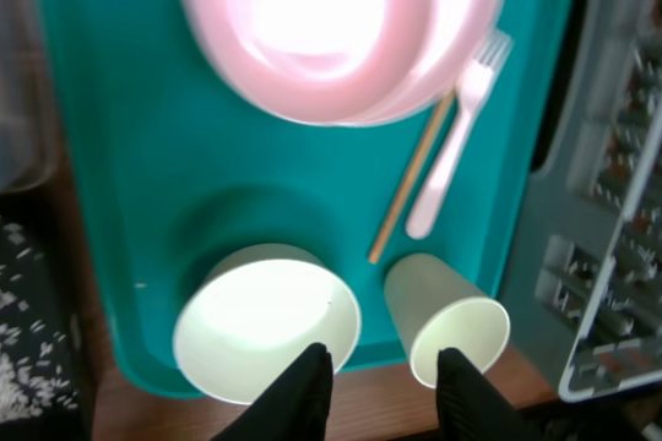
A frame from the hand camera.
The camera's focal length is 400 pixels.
up-down alignment to the pale pink plate near column 314, row 60, tool frame: Up by 5.4 centimetres.
the teal tray near column 210, row 178 distance from fingertips: 20.3 centimetres.
the pale pink plate near column 314, row 60 camera range: 23.9 centimetres.
the pale pink plate near column 314, row 60 lateral displacement: Left by 4.2 centimetres.
